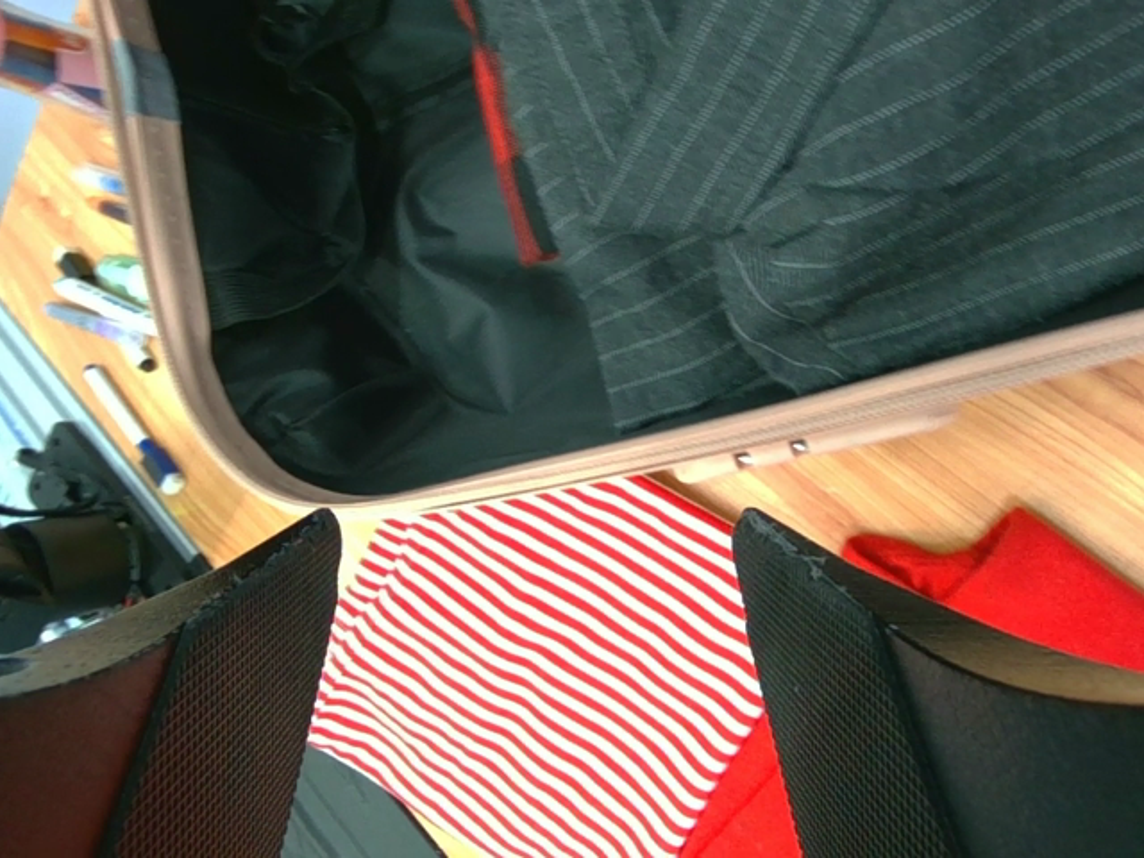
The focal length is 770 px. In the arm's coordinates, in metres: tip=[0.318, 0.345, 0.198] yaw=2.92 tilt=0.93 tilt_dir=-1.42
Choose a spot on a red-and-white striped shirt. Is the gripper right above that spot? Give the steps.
Red-and-white striped shirt: pixel (562, 626)
Going straight down, the gripper lands at: (661, 478)
Gap right in the picture ≈ -0.084 m
Gap up in the picture ≈ -0.081 m
Picture right, in the arm's axes = (cos(yaw), sin(yaw)) = (cos(2.92), sin(2.92)) = (-0.976, 0.220)
Picture up, in the arm's axes = (-sin(yaw), cos(yaw)) = (-0.220, -0.976)
Move = gap right × picture right + gap up × picture up = -0.084 × (-0.976, 0.220) + (-0.081) × (-0.220, -0.976) = (0.100, 0.061) m
Target = tip + move = (0.318, 0.345) + (0.100, 0.061) = (0.418, 0.406) m
Distance to move = √(0.100² + 0.061²) = 0.117 m
Lined up (within 0.02 m)? 0.117 ≥ 0.02, so no
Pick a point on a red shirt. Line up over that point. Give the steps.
Red shirt: pixel (1044, 590)
Going straight down, the gripper lands at: (661, 478)
Gap right in the picture ≈ 0.102 m
Gap up in the picture ≈ -0.045 m
Picture right, in the arm's axes = (cos(yaw), sin(yaw)) = (cos(2.92), sin(2.92)) = (-0.976, 0.220)
Picture up, in the arm's axes = (-sin(yaw), cos(yaw)) = (-0.220, -0.976)
Move = gap right × picture right + gap up × picture up = 0.102 × (-0.976, 0.220) + (-0.045) × (-0.220, -0.976) = (-0.090, 0.066) m
Target = tip + move = (0.318, 0.345) + (-0.090, 0.066) = (0.228, 0.411) m
Distance to move = √((-0.090)² + 0.066²) = 0.112 m
Lined up to begin with (within 0.02 m)? 0.112 ≥ 0.02, so no
